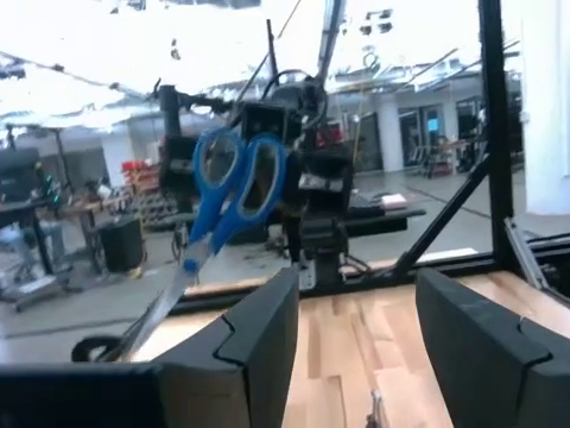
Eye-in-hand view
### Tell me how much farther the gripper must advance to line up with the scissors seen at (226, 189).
14.9 cm forward.

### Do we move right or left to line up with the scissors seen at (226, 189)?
Left, as far as I can tell.

